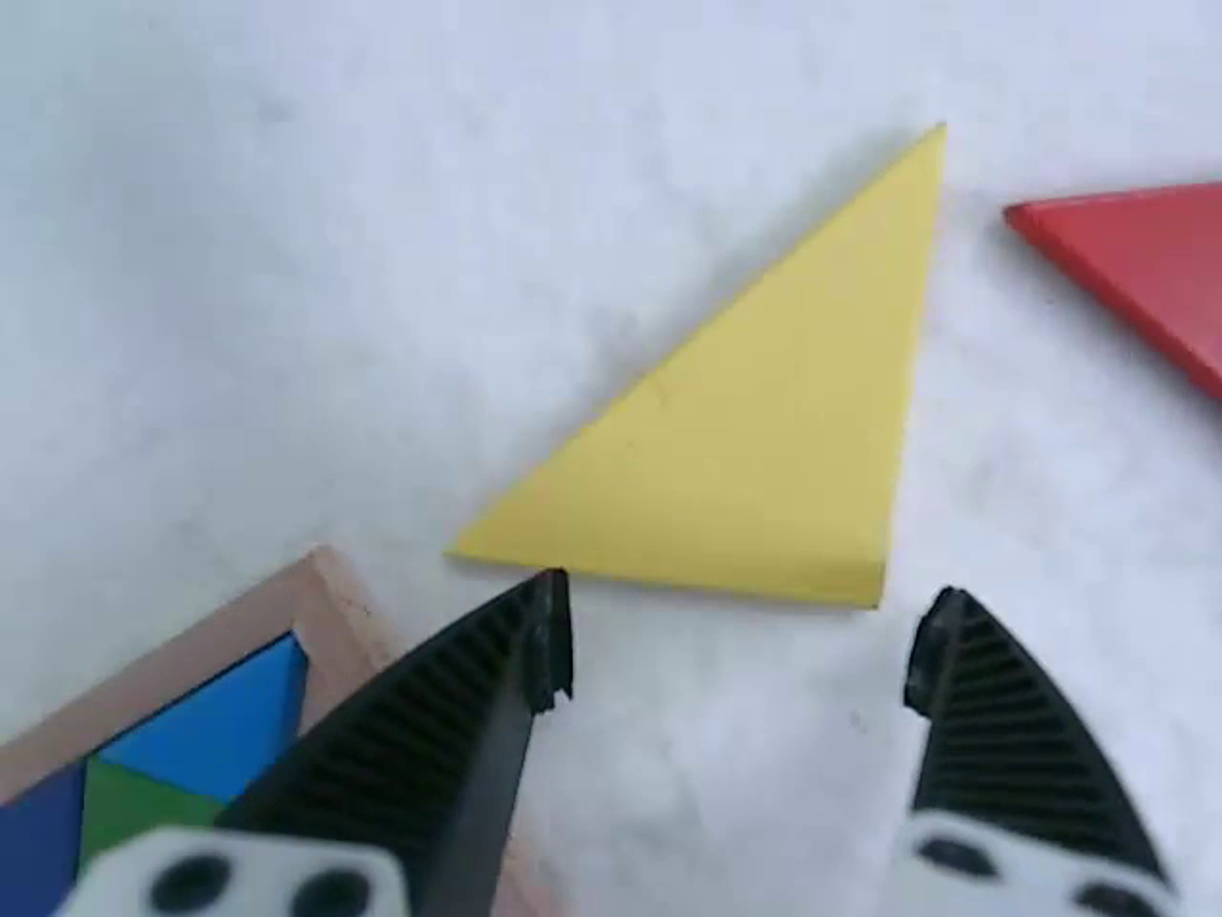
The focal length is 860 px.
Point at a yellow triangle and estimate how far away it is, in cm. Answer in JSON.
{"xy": [755, 469], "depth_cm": 13.7}
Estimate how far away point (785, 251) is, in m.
0.132
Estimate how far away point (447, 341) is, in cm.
14.9
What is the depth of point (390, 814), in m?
0.083
